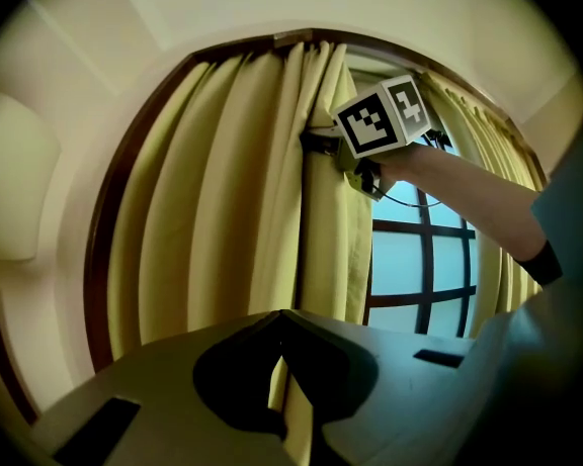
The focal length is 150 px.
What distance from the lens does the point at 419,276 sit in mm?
477

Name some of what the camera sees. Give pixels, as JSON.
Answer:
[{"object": "yellow-green fabric curtain", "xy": [262, 180]}]

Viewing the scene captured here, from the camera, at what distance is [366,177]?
209mm

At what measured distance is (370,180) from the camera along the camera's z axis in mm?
209

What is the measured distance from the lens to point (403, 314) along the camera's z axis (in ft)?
1.485

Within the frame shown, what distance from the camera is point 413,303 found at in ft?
1.500

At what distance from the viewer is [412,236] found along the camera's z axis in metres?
0.505

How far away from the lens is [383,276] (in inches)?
18.98

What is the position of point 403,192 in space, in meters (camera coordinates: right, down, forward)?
(0.452, -0.162, 0.534)

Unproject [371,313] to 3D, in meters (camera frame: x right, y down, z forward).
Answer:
(0.279, 0.276, 0.458)

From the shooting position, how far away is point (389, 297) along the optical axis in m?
0.466
